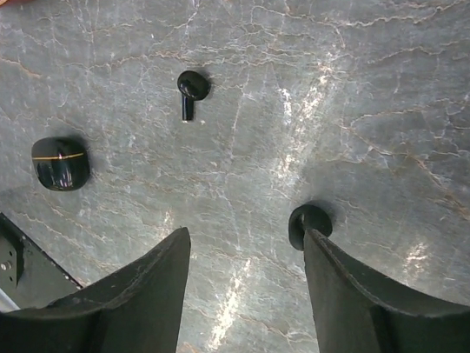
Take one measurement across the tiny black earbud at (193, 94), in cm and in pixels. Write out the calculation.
Actual size: about 1.5 cm
Edges: (182, 96), (207, 93)
Size in the image = sqrt((207 - 182)^2 + (96 - 93)^2) = 25 px
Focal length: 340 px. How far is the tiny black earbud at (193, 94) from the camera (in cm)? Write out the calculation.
Distance = focal length * actual size / size in the image = 340 * 1.5 / 25 = 20.4 cm
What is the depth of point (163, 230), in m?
0.253
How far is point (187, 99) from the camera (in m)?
0.204
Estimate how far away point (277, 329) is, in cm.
22.3
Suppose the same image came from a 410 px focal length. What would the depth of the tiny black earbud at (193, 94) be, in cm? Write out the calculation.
Distance = focal length * actual size / size in the image = 410 * 1.5 / 25 = 24.6 cm
